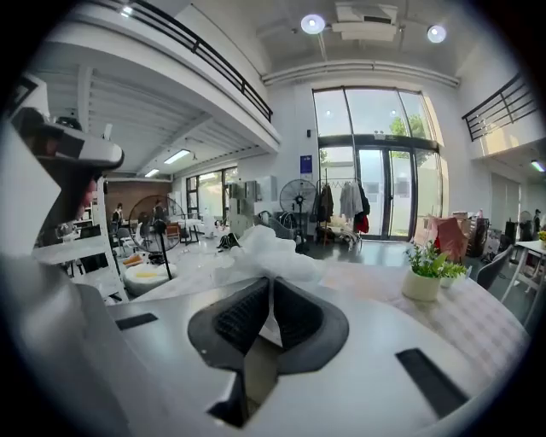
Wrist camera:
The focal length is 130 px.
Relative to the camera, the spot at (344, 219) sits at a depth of 10 feet.
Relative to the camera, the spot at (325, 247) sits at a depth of 9 feet.
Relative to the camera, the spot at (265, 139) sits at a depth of 9 feet.
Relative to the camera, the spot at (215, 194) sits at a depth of 15 feet.
